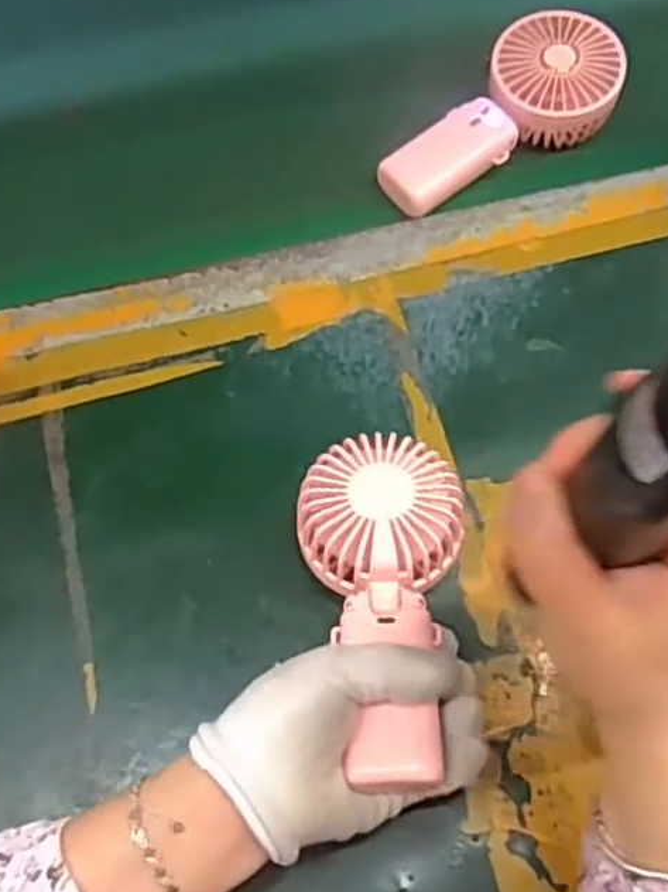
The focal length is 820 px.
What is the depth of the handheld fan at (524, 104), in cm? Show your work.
Edge pixels: (411, 219), (606, 23)
Actual size ≈ 18.6 cm
Apparent size = √((606 − 411)² + (219 − 23)²) = 276 px
Depth = focal length × actual size / apparent size = 820 × 18.6 / 276 = 55.3 cm
